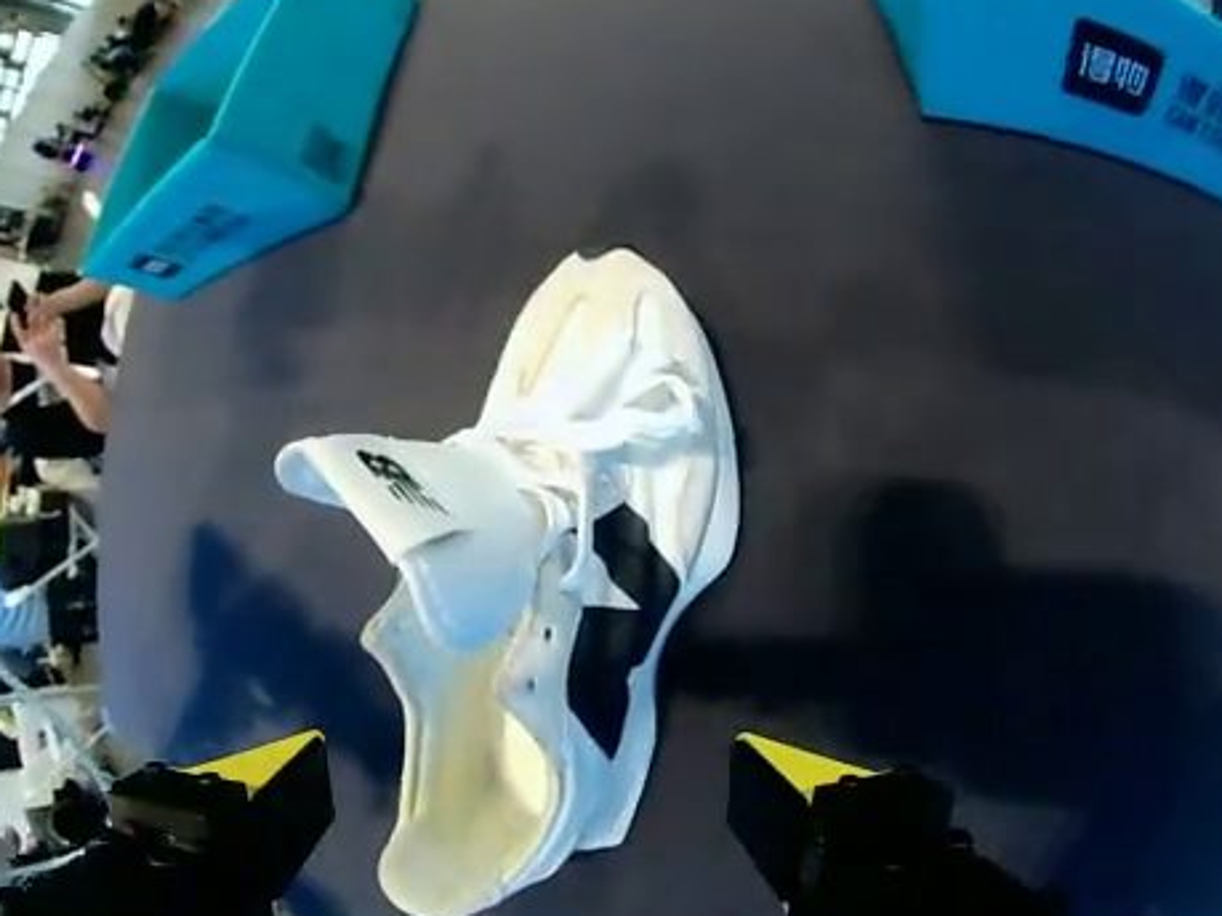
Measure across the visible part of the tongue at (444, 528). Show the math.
Real size ≈ 6.5 cm
Endpoints: (353, 435), (523, 608)
Size in the image = √((523 − 353)² + (608 − 435)²) = 243 px
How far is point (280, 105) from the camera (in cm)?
29.1
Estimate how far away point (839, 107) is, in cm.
19.8
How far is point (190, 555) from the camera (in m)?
0.500
